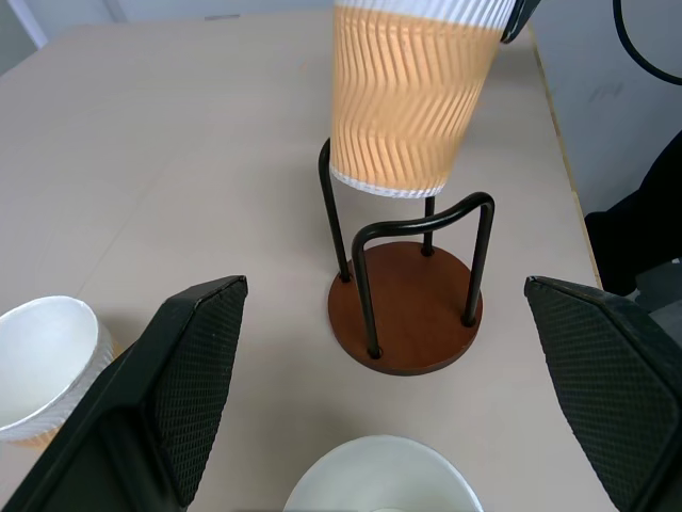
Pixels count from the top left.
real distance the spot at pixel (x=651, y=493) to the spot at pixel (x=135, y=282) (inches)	13.5
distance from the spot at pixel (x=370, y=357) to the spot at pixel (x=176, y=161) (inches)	11.7
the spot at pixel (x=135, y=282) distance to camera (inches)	13.1
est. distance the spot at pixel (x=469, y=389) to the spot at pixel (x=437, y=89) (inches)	6.8
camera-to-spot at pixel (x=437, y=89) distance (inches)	6.4
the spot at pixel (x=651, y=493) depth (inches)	2.5
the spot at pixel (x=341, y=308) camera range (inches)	11.2
